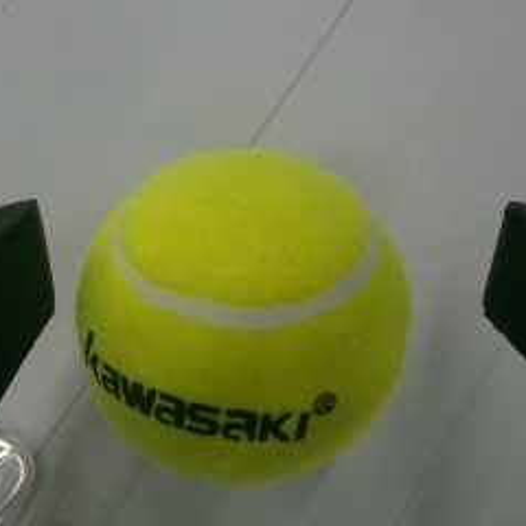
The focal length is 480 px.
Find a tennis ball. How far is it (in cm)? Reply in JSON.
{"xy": [244, 296], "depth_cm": 7.0}
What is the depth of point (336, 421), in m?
0.076
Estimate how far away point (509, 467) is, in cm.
13.0
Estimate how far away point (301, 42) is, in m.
0.140
